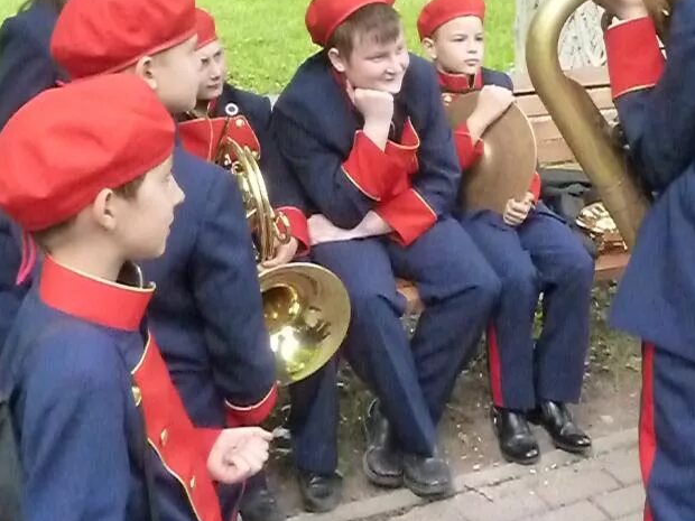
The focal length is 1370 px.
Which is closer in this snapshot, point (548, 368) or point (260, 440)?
point (260, 440)

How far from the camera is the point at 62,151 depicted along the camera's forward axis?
1.94 meters

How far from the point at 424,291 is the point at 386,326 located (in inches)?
8.2

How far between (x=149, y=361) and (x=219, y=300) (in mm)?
626

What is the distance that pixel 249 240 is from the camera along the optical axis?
280 centimetres

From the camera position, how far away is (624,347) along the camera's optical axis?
4.85m

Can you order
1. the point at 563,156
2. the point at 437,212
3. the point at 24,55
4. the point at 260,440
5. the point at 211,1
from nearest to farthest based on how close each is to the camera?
the point at 260,440 < the point at 24,55 < the point at 437,212 < the point at 563,156 < the point at 211,1

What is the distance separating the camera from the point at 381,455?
13.3 ft

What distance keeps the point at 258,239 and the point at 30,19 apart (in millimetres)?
791

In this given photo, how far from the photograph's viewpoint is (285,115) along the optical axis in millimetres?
3990

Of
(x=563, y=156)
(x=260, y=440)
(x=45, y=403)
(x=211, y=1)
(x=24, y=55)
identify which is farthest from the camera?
(x=211, y=1)

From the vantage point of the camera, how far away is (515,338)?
411 centimetres

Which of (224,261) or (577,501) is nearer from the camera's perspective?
(224,261)

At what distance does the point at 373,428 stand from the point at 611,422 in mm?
783

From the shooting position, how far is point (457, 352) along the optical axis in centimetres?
401

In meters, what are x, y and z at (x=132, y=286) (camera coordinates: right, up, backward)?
(-0.32, -0.04, -2.09)

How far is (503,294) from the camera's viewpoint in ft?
13.4

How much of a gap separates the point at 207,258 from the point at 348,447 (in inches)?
65.0

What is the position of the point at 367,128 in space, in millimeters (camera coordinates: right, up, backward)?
(56, 373, -3854)

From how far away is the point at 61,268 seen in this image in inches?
79.4

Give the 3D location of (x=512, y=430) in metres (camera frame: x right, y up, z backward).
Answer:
(0.50, -0.52, -4.17)

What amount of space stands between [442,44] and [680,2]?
1.97m

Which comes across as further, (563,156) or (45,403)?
(563,156)
